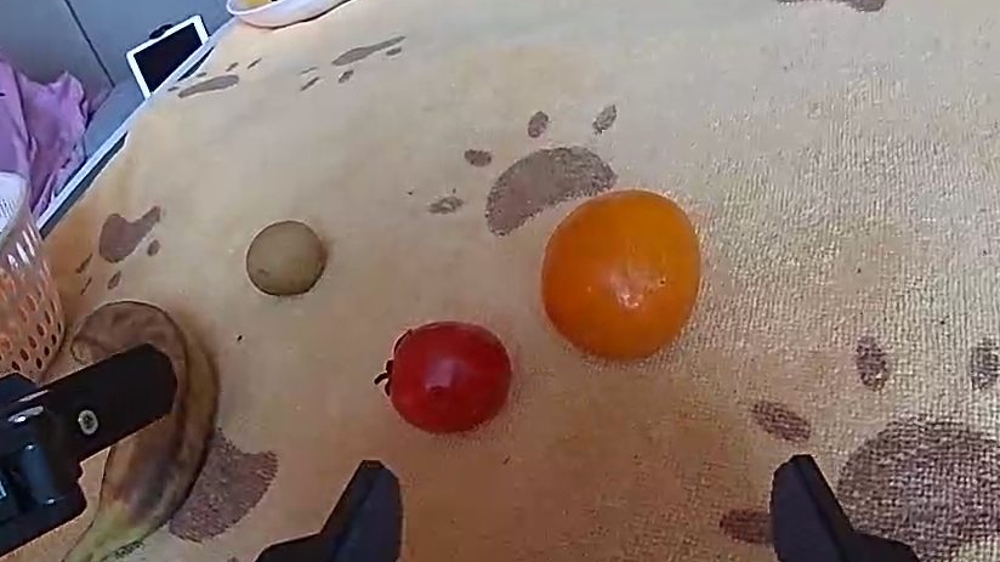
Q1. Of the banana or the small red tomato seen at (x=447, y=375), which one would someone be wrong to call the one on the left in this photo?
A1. the small red tomato

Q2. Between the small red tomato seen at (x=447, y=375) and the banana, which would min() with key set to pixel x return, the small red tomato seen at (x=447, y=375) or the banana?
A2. the banana

